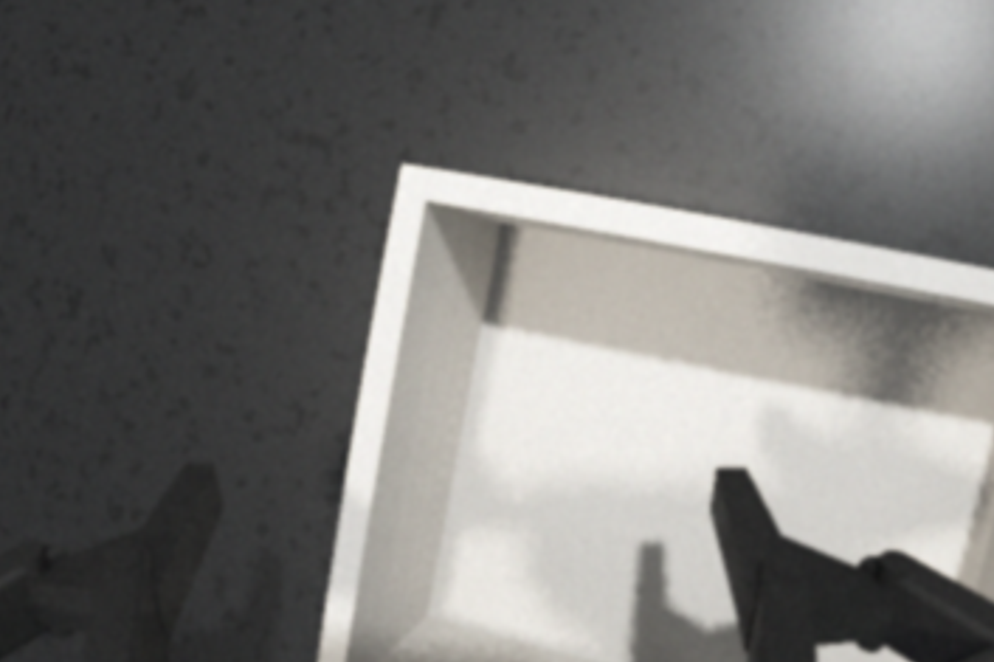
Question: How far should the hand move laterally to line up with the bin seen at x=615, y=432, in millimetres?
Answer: Right by 31 millimetres

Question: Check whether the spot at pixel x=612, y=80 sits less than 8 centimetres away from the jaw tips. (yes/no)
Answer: No

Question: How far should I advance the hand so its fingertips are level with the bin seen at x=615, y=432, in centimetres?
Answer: 5.9 centimetres

